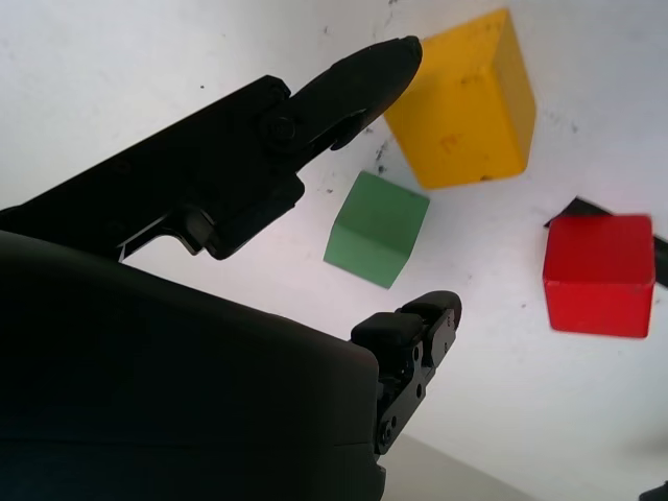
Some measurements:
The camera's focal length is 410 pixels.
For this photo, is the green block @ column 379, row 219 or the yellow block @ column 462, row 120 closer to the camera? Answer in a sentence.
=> The nearer to the camera, of the green block @ column 379, row 219 and the yellow block @ column 462, row 120, is the yellow block.
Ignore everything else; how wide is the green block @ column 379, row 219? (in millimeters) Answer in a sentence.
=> The true width of the green block @ column 379, row 219 is 47 mm.
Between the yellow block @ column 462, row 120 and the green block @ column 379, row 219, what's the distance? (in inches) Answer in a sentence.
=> Measured in 3D, the distance from the yellow block @ column 462, row 120 to the green block @ column 379, row 219 is 3.9 in.
